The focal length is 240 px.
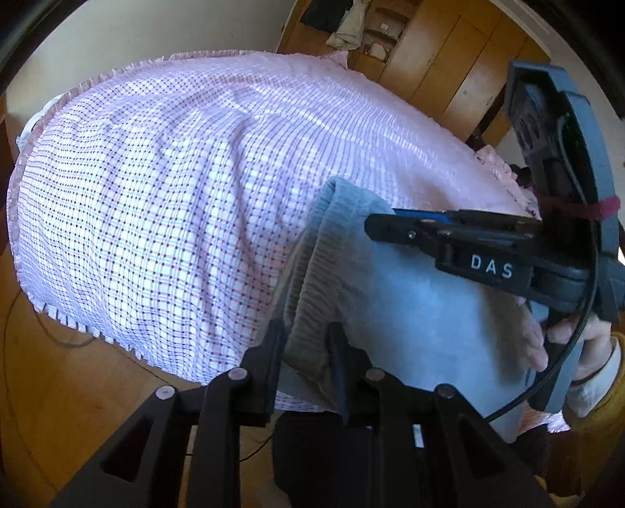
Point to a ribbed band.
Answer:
[313, 297]

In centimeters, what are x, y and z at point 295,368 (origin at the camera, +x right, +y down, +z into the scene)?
(-0.3, 5.2, 11.4)

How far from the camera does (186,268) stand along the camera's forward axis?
0.14m

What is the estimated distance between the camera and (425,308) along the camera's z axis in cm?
14.6

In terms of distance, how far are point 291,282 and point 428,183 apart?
24.8cm

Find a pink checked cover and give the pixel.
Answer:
(156, 195)

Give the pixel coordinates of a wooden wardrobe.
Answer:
(449, 59)

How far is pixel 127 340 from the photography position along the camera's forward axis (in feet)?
0.51

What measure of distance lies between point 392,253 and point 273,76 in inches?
14.84

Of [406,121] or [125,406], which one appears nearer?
[125,406]

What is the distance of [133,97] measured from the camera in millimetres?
161

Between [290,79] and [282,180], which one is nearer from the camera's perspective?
[282,180]

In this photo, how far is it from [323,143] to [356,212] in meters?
0.11

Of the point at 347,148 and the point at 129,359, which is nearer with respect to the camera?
the point at 347,148

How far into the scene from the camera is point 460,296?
0.15 meters

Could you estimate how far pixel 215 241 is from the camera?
0.15 meters

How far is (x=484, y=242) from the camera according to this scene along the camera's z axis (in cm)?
7.3

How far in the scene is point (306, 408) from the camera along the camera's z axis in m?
0.15

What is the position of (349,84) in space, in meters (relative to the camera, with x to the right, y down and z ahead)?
(0.143, -0.558, 0.569)

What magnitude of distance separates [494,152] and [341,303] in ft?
5.87
